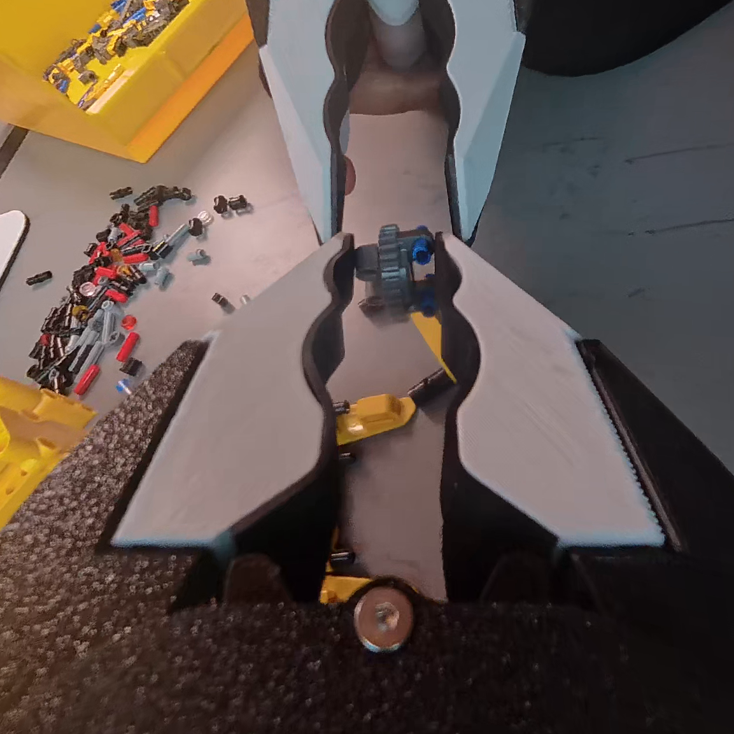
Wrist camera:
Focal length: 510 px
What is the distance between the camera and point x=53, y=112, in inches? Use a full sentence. Point x=53, y=112 sits 13.4 inches from the camera.
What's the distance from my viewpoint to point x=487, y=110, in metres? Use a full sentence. Point x=487, y=110 has a depth from the camera of 0.135 metres.
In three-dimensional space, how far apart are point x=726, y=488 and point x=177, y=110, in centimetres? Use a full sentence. The vector from point x=726, y=488 to point x=177, y=110 has a length of 38.5 centimetres.
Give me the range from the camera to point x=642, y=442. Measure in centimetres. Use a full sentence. Relative to the camera, point x=642, y=442 sits at a depth of 7.6 centimetres.
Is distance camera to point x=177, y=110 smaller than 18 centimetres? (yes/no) No
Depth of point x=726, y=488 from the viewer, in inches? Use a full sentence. Relative to the camera, point x=726, y=488 sits at a depth of 2.7 inches.
